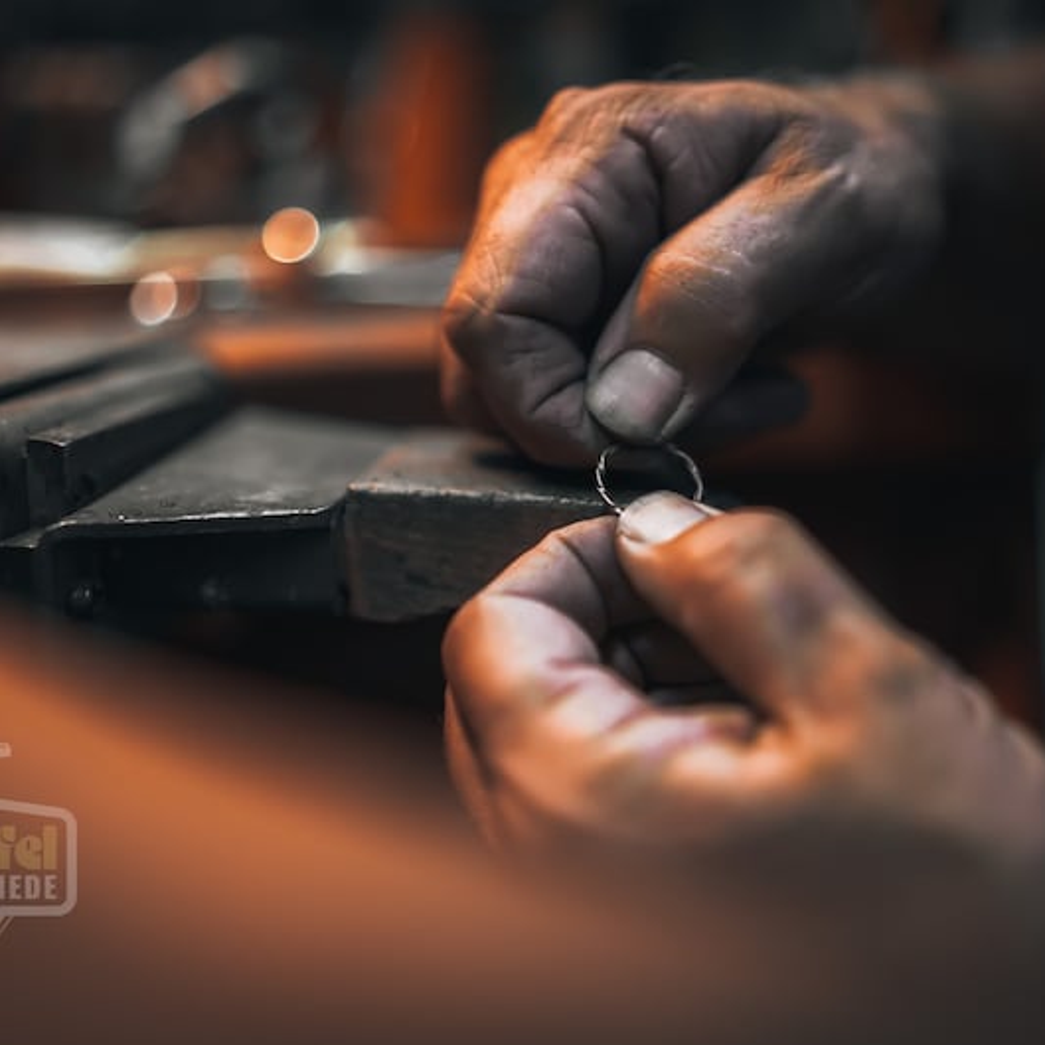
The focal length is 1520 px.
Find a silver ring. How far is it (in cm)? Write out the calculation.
Location: (656, 447)
Edges: (595, 475), (698, 469)
Span in the image = √((698 − 595)² + (475 − 469)²) = 103 px
Actual span ≈ 2.0 cm
Depth = focal length × actual span / span in the image = 1520 × 2.0 / 103 = 29.5 cm
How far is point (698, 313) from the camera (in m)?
0.288
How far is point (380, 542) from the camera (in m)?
0.284
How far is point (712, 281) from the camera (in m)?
0.288
